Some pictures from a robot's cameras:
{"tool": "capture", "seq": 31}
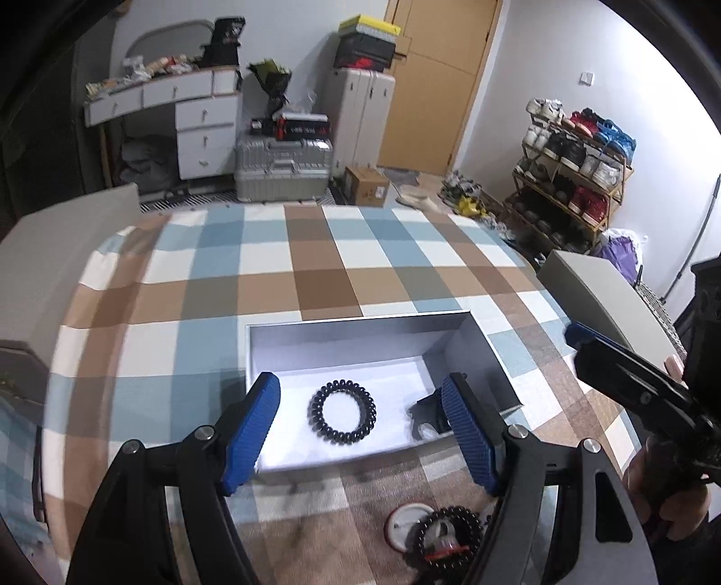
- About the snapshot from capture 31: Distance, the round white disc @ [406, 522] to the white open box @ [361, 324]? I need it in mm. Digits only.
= 153
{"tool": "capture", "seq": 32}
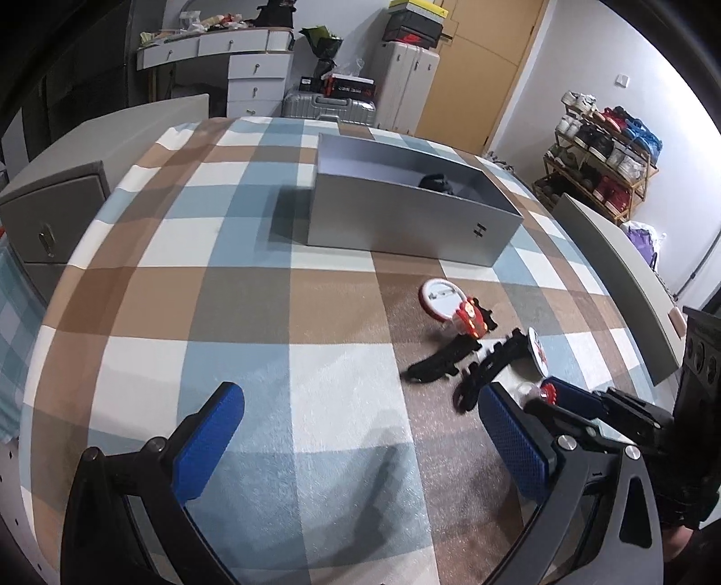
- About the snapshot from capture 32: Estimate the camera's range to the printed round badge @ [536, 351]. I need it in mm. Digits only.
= 173
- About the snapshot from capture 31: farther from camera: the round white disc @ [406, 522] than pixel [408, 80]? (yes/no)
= No.
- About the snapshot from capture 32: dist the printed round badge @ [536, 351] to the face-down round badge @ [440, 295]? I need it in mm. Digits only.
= 87
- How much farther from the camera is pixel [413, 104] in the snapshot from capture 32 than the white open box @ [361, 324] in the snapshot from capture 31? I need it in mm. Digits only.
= 1095
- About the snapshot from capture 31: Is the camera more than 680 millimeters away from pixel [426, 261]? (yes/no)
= No.
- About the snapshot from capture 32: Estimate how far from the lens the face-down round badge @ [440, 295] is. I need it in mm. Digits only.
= 207
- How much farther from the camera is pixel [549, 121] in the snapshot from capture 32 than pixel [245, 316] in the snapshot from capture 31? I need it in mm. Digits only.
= 1104
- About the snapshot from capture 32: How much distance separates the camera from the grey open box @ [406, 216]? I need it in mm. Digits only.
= 201
